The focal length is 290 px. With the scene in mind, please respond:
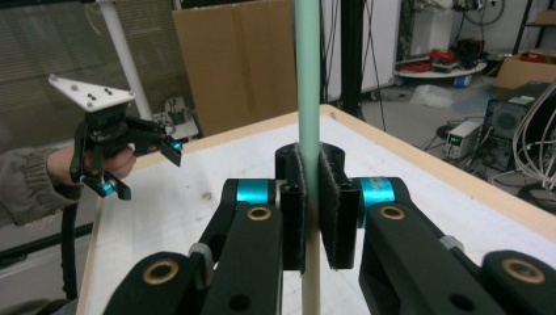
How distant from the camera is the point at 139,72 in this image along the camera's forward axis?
7.623 feet

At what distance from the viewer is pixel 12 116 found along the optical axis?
2100 millimetres

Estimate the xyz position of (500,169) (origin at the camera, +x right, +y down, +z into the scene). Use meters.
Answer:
(1.134, 0.067, 1.446)

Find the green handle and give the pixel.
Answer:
(306, 79)

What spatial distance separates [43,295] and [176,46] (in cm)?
191.7

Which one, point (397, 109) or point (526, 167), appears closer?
point (526, 167)

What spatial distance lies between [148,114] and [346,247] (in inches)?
91.45

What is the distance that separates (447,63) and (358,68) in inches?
64.05

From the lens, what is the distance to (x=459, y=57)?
2675mm

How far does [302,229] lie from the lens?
7.9cm

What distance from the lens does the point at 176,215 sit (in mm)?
443

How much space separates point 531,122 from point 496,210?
1.32 meters

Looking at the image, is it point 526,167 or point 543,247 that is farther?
point 526,167

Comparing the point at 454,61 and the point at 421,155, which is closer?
the point at 421,155

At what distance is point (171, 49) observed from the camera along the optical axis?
2.35 metres

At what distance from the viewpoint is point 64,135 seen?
2.27 m

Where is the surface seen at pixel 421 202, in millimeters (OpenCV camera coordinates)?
(203, 65, 403)

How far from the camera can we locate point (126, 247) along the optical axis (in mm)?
396
